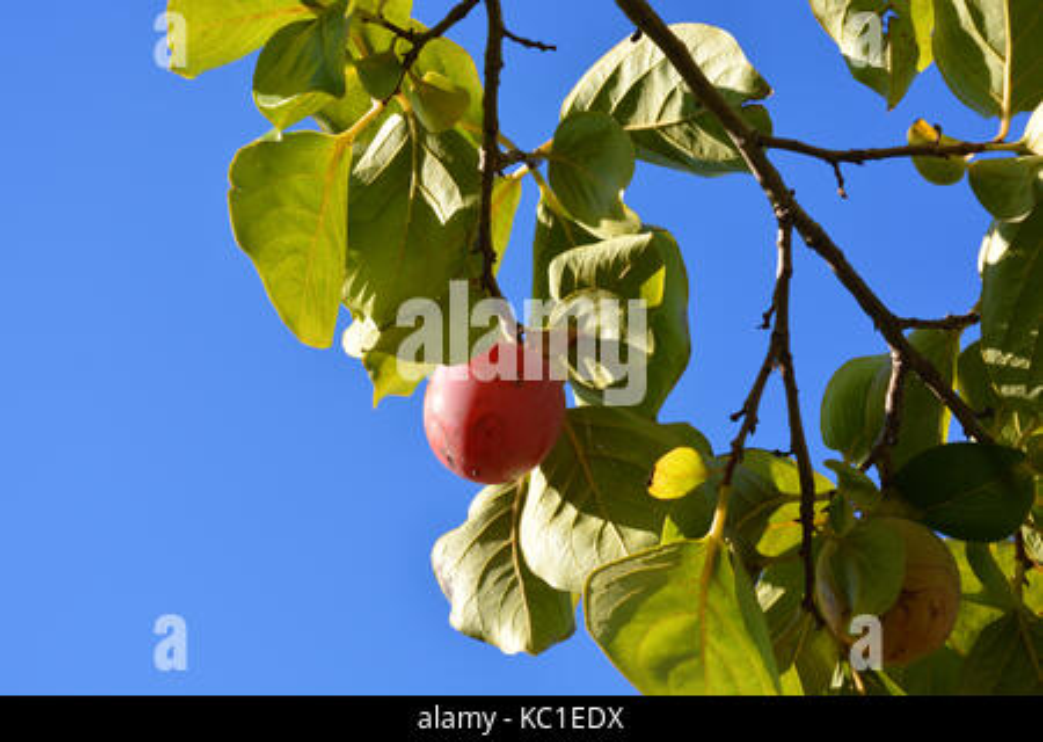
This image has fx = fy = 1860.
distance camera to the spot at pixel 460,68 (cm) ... 97
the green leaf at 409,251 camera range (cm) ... 92
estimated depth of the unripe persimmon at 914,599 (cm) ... 82
